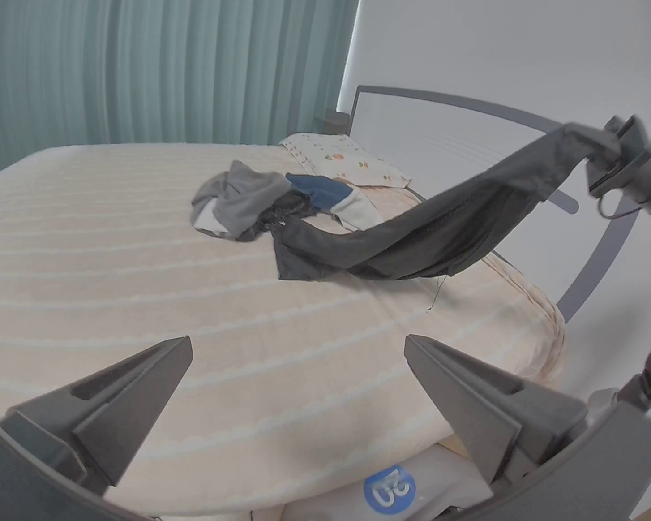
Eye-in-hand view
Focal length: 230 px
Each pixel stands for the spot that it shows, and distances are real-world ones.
Straight-line distance, the spot at pixel (x=222, y=413) to the spot at pixel (x=240, y=115): 167.0 cm.
The estimated depth of the spot at pixel (x=222, y=413) from the camera is 23.7 cm.
Going straight from the spot at pixel (x=358, y=254) to the spot at pixel (x=364, y=108) covers 121.2 cm.
The distance between the camera and the spot at pixel (x=238, y=31) comes out to 95.7 cm.
